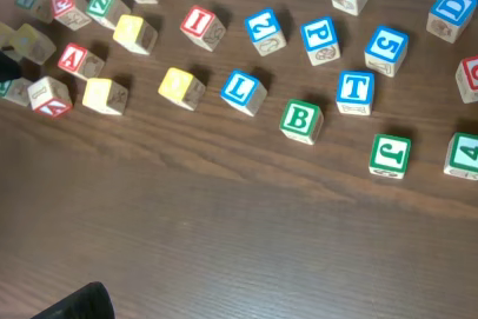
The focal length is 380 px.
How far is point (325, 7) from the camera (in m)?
0.395
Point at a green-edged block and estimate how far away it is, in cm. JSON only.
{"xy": [300, 119], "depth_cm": 34.3}
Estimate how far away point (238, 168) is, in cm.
38.0
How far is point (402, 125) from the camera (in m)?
0.353
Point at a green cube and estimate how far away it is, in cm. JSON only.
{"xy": [389, 157], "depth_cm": 31.9}
